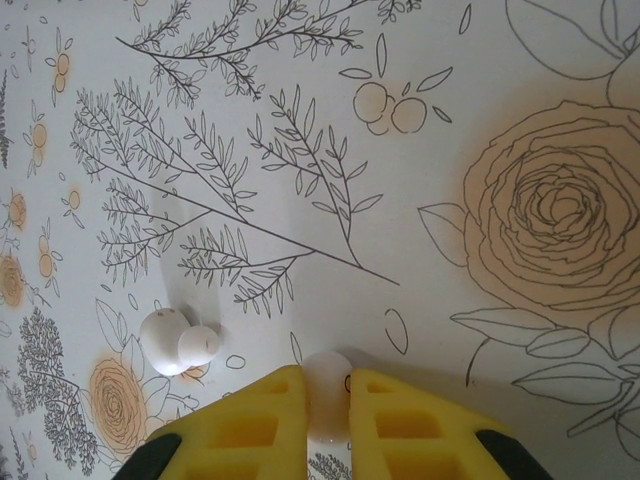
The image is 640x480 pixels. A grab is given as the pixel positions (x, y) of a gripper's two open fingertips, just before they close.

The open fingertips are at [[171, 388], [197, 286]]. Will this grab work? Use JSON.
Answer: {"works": true}

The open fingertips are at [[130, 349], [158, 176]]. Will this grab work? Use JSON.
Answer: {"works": false, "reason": "misses"}

